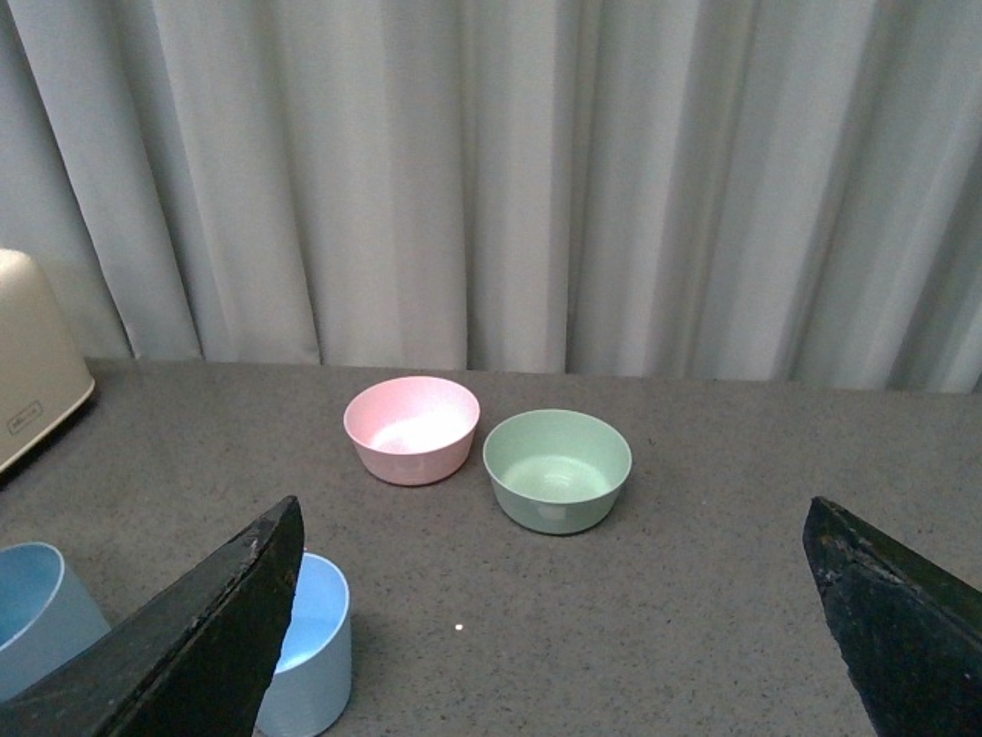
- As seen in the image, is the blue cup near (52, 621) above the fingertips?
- No.
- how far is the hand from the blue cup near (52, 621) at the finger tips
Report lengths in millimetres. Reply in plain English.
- From the fingertips, the distance to the blue cup near (52, 621) comes to 320 millimetres.
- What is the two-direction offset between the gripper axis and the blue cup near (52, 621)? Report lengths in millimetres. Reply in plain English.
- The in-plane displacement from the gripper axis to the blue cup near (52, 621) amounts to 228 millimetres to the left and 188 millimetres down.
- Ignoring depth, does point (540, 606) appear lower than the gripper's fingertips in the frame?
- Yes.
